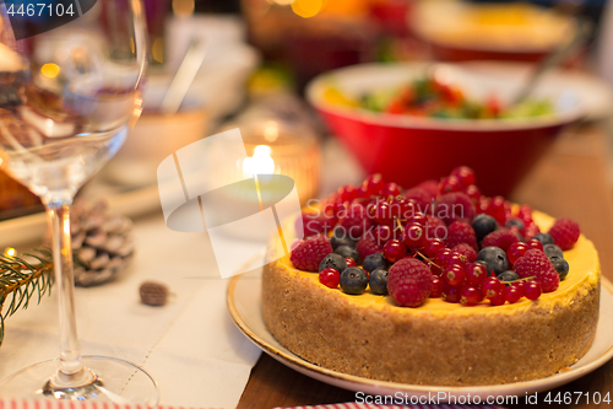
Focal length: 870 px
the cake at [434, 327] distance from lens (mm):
502
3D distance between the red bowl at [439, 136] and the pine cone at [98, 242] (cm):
31.1
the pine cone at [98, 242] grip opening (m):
0.060
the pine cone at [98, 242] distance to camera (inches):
25.3
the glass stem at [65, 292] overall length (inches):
4.2
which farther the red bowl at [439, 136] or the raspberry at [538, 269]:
red bowl
